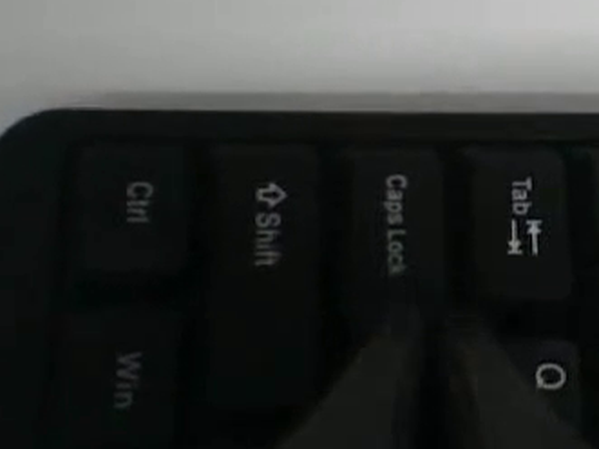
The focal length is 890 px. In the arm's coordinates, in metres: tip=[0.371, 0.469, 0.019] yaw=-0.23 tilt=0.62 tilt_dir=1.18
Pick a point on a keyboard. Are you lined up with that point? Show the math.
Keyboard: at (270, 225)
Spot straight below the gripper: (406, 413)
Error right in the picture ≈ -0.023 m
Error up in the picture ≈ 0.027 m
Picture right, in the arm's axes = (cos(yaw), sin(yaw)) = (cos(-0.23), sin(-0.23)) = (0.974, -0.228)
Picture up, in the arm's axes = (-sin(yaw), cos(yaw)) = (0.228, 0.974)
Move = error right × picture right + error up × picture up = -0.023 × (0.974, -0.228) + 0.027 × (0.228, 0.974) = (-0.016, 0.032) m
Target = tip + move = (0.371, 0.469) + (-0.016, 0.032) = (0.355, 0.501) m
Distance to move = √((-0.016)² + 0.032²) = 0.036 m
Lined up (within 0.02 m)? 0.036 ≥ 0.02, so no
